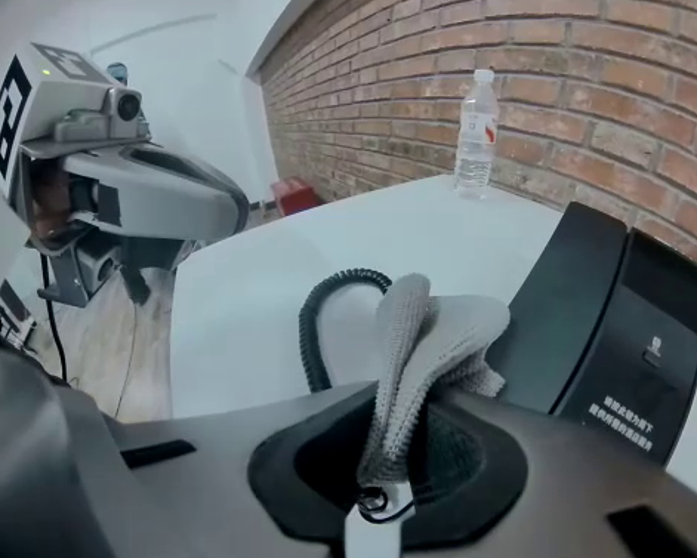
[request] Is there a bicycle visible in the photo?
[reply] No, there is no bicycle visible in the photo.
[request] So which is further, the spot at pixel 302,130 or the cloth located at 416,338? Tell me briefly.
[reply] The spot at pixel 302,130, by depth.
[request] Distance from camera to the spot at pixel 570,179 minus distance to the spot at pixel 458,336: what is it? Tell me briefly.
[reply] The gap is 16.0 cm.
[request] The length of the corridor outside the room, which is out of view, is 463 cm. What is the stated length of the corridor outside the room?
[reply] The stated length of the corridor is 463 cm.
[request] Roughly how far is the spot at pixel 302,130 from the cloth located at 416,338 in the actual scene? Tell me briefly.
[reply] Best guess: 154.6 cm.
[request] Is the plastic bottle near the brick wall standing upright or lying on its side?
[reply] The plastic bottle is standing upright.
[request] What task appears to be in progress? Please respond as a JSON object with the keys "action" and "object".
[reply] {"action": "holding or manipulating with a gripper", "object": "grey knitted cloth"}
